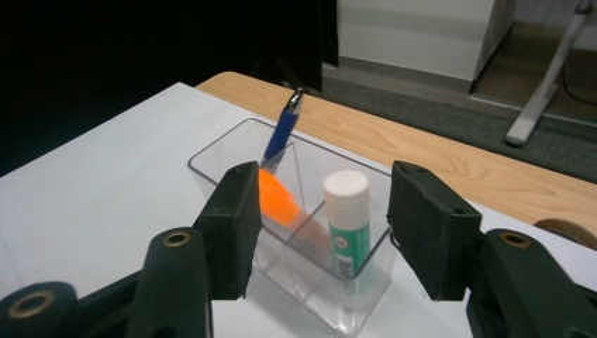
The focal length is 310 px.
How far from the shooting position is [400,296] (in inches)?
8.60

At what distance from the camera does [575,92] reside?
1.372 meters

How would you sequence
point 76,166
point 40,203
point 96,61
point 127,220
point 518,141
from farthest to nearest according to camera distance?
1. point 518,141
2. point 96,61
3. point 76,166
4. point 40,203
5. point 127,220

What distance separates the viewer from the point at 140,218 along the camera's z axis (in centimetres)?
30.6

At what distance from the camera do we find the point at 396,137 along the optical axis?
1.243ft

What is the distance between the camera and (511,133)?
119.1cm

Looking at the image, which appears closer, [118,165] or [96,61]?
[118,165]

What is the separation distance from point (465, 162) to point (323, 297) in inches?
9.51

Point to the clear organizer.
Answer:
(233, 151)

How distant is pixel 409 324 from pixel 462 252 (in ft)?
0.530

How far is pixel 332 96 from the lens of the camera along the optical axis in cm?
165.9

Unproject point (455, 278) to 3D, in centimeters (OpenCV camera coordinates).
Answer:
(3.8, 2.7, 7.4)

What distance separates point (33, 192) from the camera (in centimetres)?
35.8

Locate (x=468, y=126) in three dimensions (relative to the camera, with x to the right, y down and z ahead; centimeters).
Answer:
(74.2, -18.5, 132.7)

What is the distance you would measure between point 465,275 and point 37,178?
18.63 inches

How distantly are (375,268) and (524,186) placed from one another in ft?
0.748

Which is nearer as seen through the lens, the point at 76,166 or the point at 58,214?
the point at 58,214

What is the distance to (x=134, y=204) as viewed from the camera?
321 millimetres
